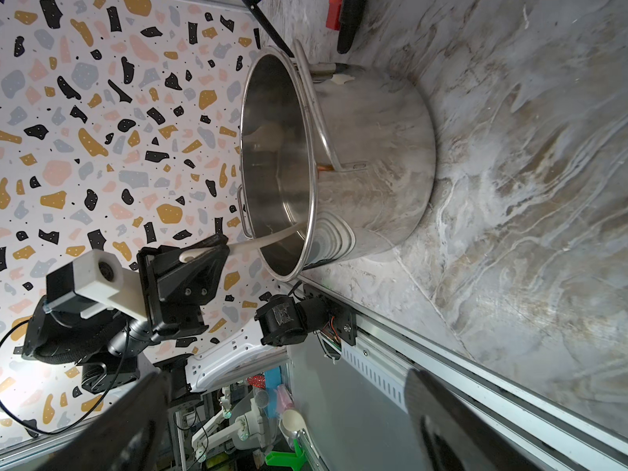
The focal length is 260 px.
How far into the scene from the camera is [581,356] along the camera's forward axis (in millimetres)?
234

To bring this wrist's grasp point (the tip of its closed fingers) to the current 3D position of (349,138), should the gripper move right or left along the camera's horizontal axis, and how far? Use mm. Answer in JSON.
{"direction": "right", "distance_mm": 41}

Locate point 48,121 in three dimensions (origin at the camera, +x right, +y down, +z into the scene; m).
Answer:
(-0.633, -0.254, 0.567)

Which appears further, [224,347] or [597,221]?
[224,347]

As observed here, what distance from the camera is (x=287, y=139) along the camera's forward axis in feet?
1.424

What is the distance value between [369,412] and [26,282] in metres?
0.825

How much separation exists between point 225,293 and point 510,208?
2.388 ft

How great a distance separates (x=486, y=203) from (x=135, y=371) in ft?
1.506

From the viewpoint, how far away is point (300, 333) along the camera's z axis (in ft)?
1.717

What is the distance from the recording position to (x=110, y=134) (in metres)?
0.627

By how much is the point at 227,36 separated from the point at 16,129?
56.2cm

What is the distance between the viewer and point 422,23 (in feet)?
1.012

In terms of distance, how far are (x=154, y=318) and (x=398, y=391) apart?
1.211 feet

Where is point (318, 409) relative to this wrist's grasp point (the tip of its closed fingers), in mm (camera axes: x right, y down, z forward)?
(18, 384, 617)

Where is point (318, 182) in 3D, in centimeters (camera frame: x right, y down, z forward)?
(0.3, -4.4, 23.7)

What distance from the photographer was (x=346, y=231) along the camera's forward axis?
0.910 feet

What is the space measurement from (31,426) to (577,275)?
3.335 ft

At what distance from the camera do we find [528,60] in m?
0.234

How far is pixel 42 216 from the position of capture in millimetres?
578

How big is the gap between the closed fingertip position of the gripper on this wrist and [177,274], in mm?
205

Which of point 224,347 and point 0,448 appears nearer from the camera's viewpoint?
point 224,347

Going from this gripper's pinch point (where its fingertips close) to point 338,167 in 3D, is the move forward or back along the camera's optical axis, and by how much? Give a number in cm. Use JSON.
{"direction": "forward", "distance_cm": 15.0}

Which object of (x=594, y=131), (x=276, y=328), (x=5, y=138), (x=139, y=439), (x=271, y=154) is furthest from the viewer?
(x=5, y=138)

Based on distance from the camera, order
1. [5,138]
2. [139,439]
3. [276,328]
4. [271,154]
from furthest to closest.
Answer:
[5,138]
[276,328]
[271,154]
[139,439]

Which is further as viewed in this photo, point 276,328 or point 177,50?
point 177,50

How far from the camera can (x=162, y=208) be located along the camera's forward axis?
2.281 feet

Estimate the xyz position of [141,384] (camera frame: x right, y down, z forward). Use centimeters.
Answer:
(-5.6, 4.5, 8.0)
